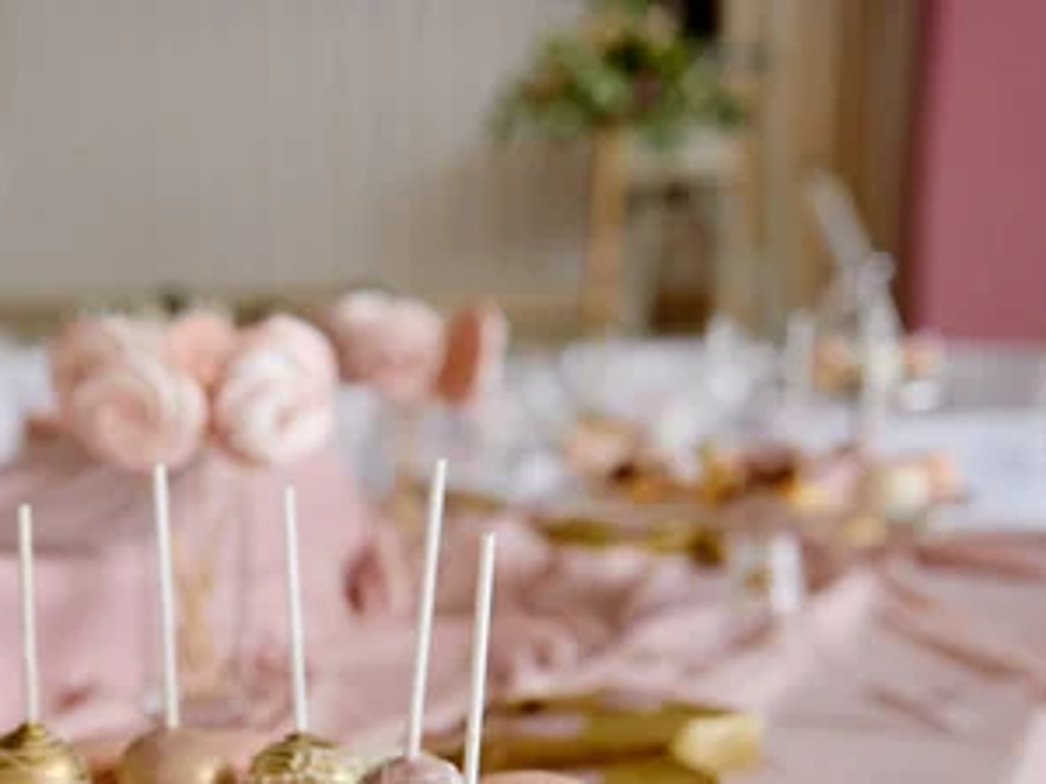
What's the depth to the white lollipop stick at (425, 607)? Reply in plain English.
The white lollipop stick at (425, 607) sits about 3.4 ft away.
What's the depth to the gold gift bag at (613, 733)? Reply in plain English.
The gold gift bag at (613, 733) sits about 4.2 ft away.
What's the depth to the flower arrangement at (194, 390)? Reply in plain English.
The flower arrangement at (194, 390) sits about 4.4 ft away.
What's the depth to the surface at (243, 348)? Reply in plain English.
The surface at (243, 348) sits about 4.5 ft away.
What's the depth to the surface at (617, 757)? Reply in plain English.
The surface at (617, 757) sits about 4.2 ft away.
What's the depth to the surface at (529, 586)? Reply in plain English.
The surface at (529, 586) sits about 5.6 ft away.
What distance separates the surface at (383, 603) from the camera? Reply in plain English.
I'd estimate 5.5 ft.
